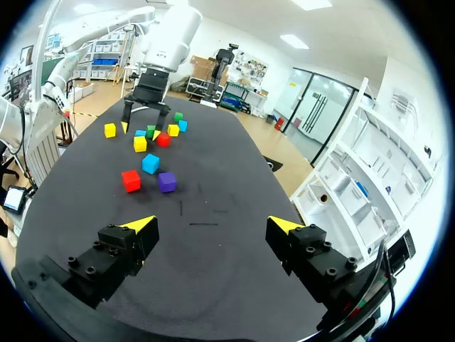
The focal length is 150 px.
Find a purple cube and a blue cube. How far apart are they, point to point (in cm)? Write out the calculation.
Purple cube: at (166, 178), depth ≈ 29.0 cm
Blue cube: at (151, 163), depth ≈ 30.8 cm
Difference across the image ≈ 5.4 cm
Depth difference = 30.8 − 29.0 = 1.8 cm
Distance = √(difference across the image² + depth difference²) = √(5.4² + 1.8²) = 5.7 cm
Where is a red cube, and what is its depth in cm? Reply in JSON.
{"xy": [130, 177], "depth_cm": 25.3}
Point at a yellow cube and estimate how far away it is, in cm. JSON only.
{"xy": [109, 127], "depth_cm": 34.4}
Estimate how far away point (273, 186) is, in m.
0.454
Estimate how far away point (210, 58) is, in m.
3.191
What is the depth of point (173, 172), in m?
0.353
